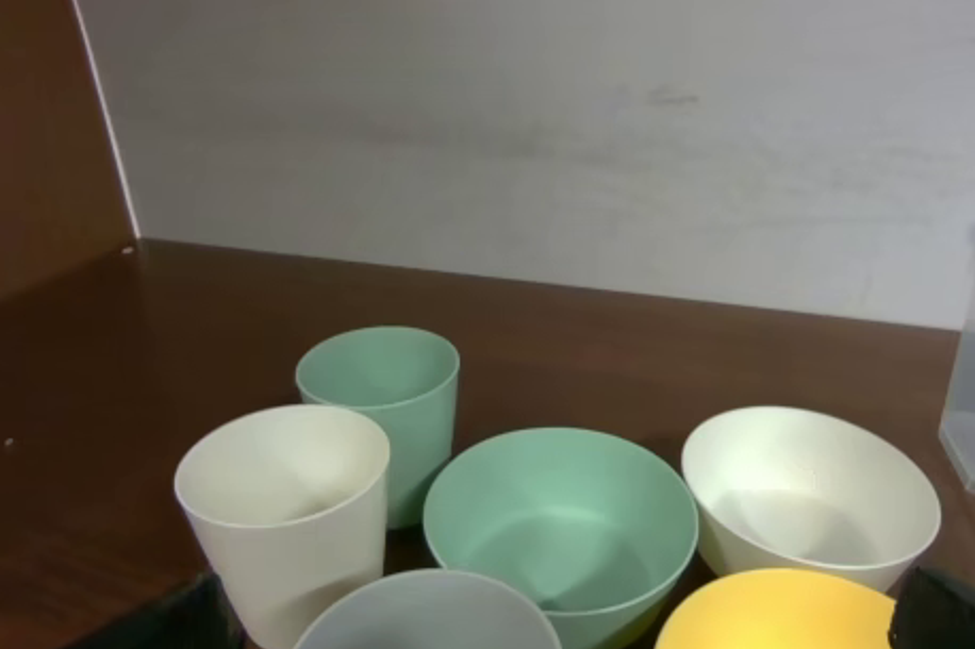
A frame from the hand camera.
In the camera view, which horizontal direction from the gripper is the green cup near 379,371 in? left
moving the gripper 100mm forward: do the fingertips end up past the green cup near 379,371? No.
